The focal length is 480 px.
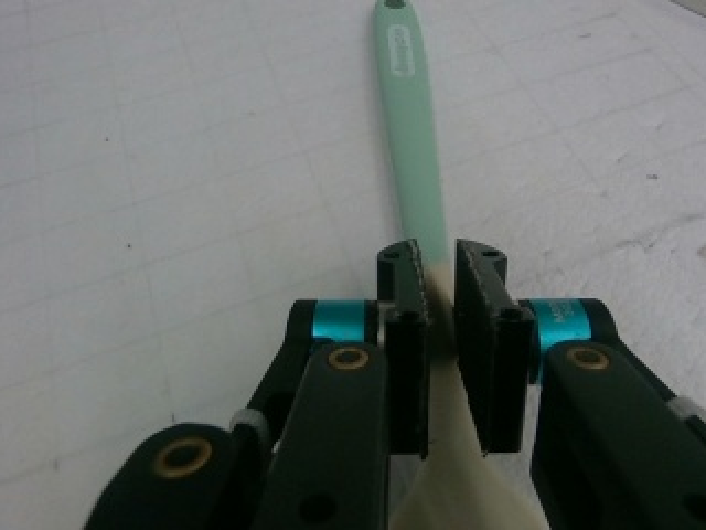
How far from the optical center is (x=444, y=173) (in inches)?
5.12

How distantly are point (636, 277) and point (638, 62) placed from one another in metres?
0.080

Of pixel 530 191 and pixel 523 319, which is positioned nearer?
pixel 523 319

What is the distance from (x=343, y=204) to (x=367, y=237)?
0.040ft

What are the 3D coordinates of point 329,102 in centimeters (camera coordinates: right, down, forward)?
(-0.7, -4.9, 14.5)

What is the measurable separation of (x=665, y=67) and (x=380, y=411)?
155mm

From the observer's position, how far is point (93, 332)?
0.114 meters

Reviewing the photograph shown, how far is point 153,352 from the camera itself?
0.364 feet

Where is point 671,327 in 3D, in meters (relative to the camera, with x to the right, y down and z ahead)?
(0.074, 0.015, 0.105)

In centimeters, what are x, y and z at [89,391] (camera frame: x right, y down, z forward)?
(-5.7, 2.8, 10.8)

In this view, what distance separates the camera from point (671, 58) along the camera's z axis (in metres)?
0.147

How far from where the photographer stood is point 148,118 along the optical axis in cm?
14.6

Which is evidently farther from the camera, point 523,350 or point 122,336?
point 122,336

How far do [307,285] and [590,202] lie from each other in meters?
0.077

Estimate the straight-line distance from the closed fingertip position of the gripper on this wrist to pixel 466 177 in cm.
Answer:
3.9

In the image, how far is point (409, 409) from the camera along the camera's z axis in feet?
0.237

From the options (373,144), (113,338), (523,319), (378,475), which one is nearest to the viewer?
(378,475)

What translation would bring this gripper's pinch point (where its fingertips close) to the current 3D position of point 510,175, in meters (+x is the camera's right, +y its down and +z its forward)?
(0.026, -0.033, 0.017)

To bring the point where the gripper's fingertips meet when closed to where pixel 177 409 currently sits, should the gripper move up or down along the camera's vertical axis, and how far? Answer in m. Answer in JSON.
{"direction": "down", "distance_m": 0.022}

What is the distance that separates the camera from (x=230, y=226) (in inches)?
4.95

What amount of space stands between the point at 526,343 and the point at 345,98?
0.337 ft

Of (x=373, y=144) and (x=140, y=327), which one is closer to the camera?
(x=140, y=327)

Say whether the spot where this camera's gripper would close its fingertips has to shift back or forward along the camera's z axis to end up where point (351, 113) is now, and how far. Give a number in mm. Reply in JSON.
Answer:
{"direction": "forward", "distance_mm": 31}

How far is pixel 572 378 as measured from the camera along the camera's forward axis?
6.0 centimetres

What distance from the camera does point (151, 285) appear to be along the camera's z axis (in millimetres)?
119

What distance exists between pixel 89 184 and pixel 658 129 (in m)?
0.162

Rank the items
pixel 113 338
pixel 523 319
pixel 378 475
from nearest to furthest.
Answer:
pixel 378 475 → pixel 523 319 → pixel 113 338
